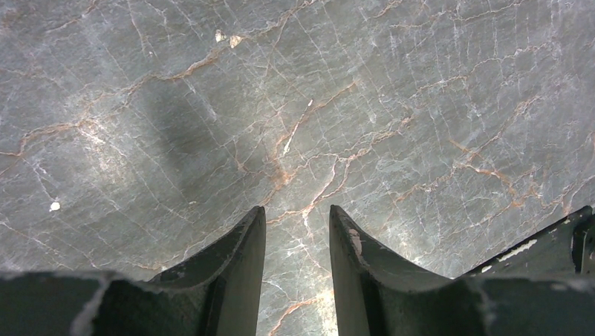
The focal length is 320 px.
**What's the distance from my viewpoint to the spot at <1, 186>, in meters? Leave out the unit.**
0.134

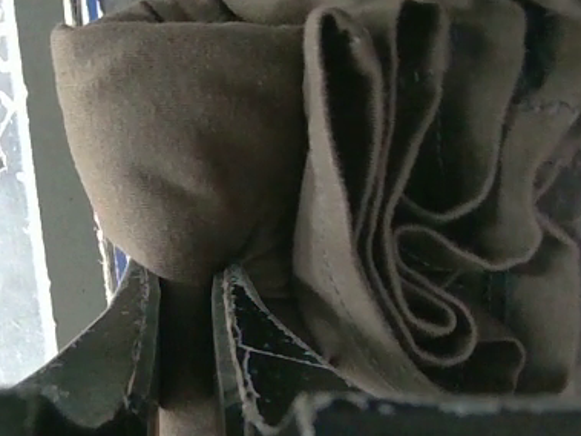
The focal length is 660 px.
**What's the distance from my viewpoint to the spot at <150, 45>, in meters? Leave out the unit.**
0.119

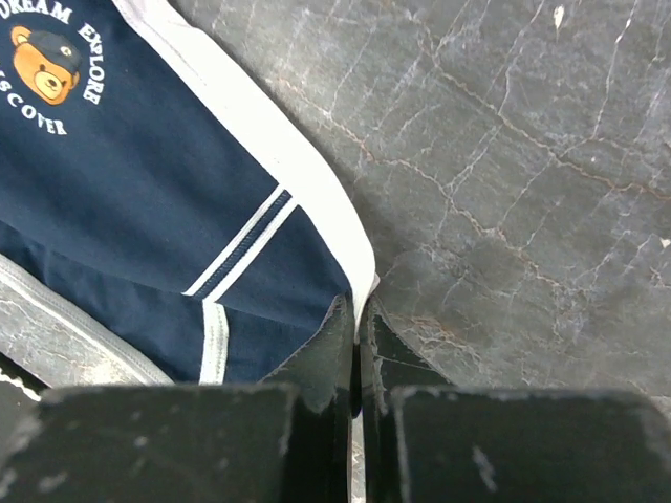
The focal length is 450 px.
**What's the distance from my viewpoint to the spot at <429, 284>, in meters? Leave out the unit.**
0.157

